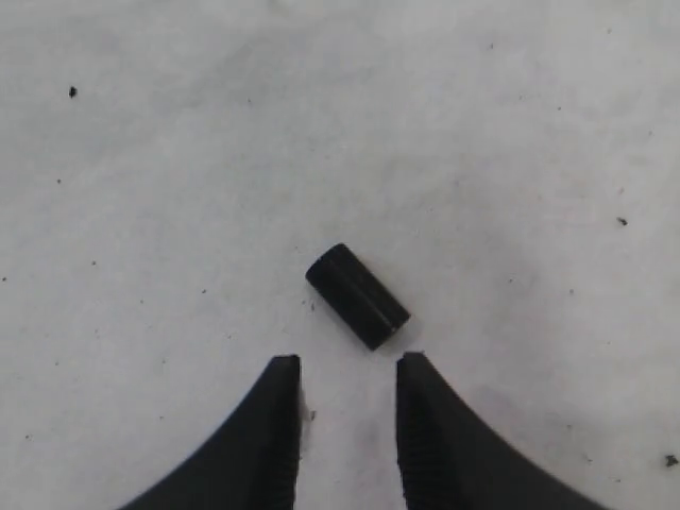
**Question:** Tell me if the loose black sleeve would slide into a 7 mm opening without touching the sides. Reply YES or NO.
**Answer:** NO.

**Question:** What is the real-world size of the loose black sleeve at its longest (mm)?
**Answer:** Roughly 33 mm at its longest.

